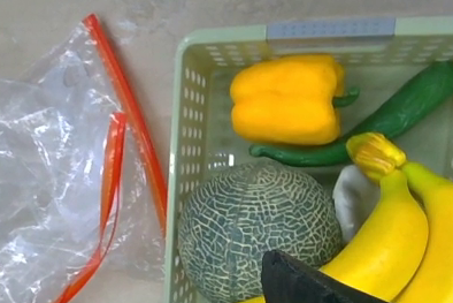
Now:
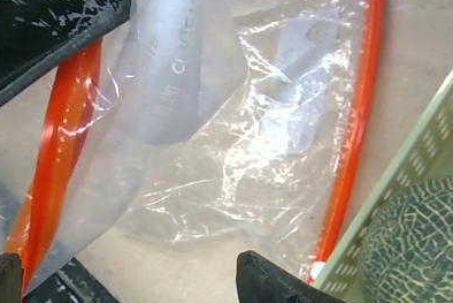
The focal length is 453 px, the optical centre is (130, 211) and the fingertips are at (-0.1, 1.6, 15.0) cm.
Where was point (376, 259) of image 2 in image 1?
[192, 269]
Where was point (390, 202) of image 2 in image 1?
[182, 217]
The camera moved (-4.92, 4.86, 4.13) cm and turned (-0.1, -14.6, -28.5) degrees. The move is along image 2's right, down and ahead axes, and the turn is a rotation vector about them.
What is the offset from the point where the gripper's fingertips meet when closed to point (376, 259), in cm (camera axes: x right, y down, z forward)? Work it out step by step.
Match in image 1: (192, 269)
Lens distortion: small
With the camera's turn undone = (192, 269) rotated by (0.1, 14.6, 28.5) degrees = (273, 325)
Parallax in x = 273 − 376 = -103 px
Pixels from centre = 273 − 130 = 143 px
Depth = (focal length × move right − pixels from centre × move ahead) ÷ parallax = (453 × (-4.92) − 143 × 4.13) ÷ (-103) = (-2228.76 − 590.59) ÷ (-103) = -2819.35 ÷ (-103) = 27.4 cm
Right of the camera ≈ 15.0 cm
Down from the camera ≈ 3.0 cm
From the fingertips = (right, down, depth) − fingertips = (15.0, 3.0, 27.4) − (-0.1, 1.6, 15.0) = (15.1, 1.4, 12.4) cm
If I closed now, would that point be between the fingertips? no
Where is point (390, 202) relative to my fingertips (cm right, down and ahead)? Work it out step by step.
Match in image 1: (182, 217)
Lens distortion: small
With the camera's turn undone = (182, 217) rotated by (0.1, 14.6, 28.5) degrees = (290, 272)
Parallax in x = 290 − 390 = -100 px
Pixels from centre = 290 − 130 = 160 px
Depth = (focal length × move right − pixels from centre × move ahead) ÷ parallax = (453 × (-4.92) − 160 × 4.13) ÷ (-100) = (-2228.76 − 660.8) ÷ (-100) = -2889.56 ÷ (-100) = 28.9 cm
Right of the camera ≈ 16.8 cm
Down from the camera ≈ -0.6 cm
From the fingertips = (right, down, depth) − fingertips = (16.8, -0.6, 28.9) − (-0.1, 1.6, 15.0) = (16.9, -2.2, 13.9) cm
If I closed now, would that point be between the fingertips? no
